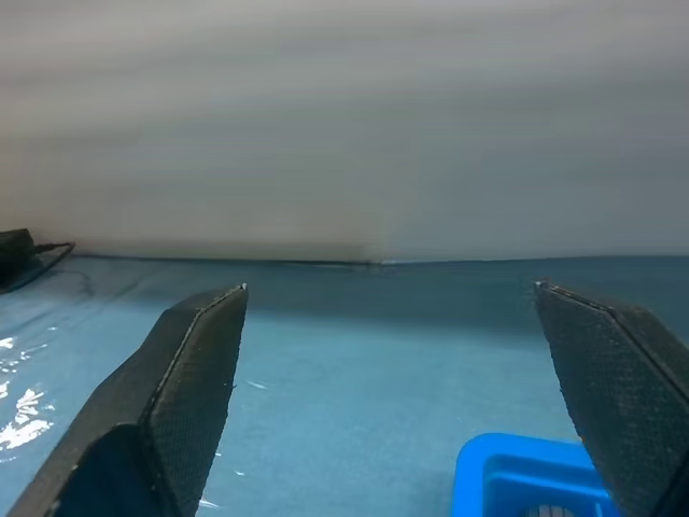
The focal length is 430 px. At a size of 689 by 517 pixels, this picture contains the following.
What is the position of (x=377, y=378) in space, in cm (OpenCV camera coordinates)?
(2.9, 10.4, 37.0)

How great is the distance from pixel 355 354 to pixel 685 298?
0.334m

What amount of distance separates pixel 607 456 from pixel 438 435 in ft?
0.807

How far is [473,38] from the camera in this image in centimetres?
43.1

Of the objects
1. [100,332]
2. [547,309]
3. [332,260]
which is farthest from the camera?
[332,260]

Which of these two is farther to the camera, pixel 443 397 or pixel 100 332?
pixel 100 332

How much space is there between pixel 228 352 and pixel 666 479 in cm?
7.9

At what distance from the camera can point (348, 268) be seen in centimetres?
59.2

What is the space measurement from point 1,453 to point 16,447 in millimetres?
10

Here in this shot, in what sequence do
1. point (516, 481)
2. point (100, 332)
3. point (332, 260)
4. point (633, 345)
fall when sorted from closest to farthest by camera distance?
1. point (633, 345)
2. point (516, 481)
3. point (100, 332)
4. point (332, 260)

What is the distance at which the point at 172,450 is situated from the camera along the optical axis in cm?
6.5

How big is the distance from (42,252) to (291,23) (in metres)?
0.605

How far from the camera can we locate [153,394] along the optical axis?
0.062m

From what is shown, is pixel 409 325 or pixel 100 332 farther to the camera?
pixel 100 332

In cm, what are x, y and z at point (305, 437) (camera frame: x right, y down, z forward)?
(-2.9, 13.4, 31.6)

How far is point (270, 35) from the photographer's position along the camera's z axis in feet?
1.568

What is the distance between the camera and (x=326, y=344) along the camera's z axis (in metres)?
0.429

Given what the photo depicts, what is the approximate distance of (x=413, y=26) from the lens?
1.441 feet

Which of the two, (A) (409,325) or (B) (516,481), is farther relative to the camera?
(A) (409,325)

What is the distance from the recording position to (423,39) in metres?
0.442

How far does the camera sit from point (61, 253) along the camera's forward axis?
742mm

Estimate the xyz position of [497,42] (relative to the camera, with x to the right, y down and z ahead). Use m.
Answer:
(0.157, -0.222, 0.428)
